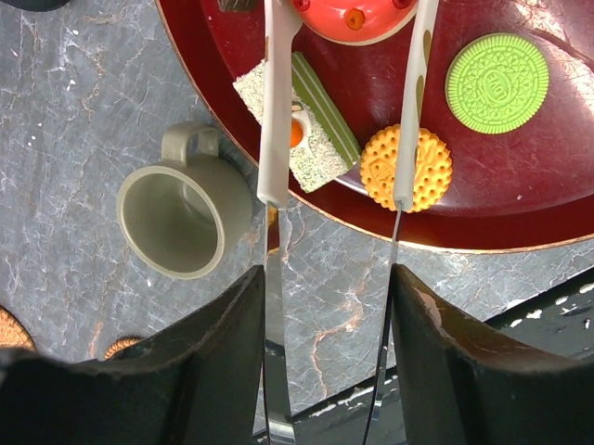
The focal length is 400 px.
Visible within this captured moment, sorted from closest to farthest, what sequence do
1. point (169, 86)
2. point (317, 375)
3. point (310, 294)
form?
point (169, 86), point (310, 294), point (317, 375)

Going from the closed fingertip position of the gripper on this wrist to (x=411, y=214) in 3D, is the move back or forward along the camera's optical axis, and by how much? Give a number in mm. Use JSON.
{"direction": "forward", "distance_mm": 73}

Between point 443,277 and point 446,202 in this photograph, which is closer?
point 446,202

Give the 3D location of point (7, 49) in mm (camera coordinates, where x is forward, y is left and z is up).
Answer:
(277, 186, 112)

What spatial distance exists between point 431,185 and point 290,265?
0.113 metres

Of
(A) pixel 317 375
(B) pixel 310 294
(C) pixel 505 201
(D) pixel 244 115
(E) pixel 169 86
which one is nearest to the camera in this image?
(C) pixel 505 201

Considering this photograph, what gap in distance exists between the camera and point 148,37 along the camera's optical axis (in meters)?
0.241

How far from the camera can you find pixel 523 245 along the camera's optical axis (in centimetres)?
18.9

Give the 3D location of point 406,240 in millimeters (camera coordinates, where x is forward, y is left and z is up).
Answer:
(209, -58, -10)

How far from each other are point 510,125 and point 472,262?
8.5 cm

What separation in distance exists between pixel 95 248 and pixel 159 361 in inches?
11.60

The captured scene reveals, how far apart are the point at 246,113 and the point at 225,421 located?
0.575 ft

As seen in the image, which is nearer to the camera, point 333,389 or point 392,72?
point 392,72

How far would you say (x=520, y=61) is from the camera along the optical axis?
0.560 feet

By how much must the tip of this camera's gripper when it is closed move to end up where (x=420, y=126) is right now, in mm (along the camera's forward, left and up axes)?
(56, -53, 69)

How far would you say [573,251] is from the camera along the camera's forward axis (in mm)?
208

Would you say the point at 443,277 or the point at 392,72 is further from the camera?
the point at 443,277

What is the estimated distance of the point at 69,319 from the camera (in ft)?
1.249

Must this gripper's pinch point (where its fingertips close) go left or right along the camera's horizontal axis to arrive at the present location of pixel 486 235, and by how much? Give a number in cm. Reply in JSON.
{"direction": "right", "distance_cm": 8.7}

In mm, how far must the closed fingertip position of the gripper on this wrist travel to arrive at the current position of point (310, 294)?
134

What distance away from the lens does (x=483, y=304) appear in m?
0.239

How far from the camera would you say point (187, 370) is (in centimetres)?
6.5

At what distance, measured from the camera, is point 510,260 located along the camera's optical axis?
222 mm

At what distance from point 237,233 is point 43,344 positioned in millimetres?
300

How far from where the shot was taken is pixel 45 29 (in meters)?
0.262

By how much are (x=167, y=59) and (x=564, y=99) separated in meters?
0.215

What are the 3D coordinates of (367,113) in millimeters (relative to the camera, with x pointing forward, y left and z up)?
(211, -38, 58)
